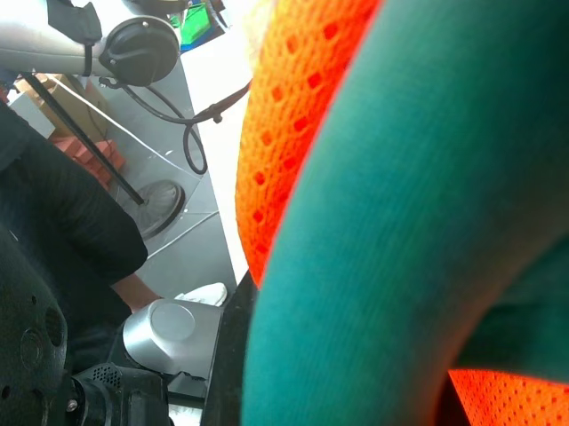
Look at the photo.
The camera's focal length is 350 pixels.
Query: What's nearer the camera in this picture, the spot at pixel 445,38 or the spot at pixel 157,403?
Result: Between the spot at pixel 445,38 and the spot at pixel 157,403, the one more in the foreground is the spot at pixel 445,38.
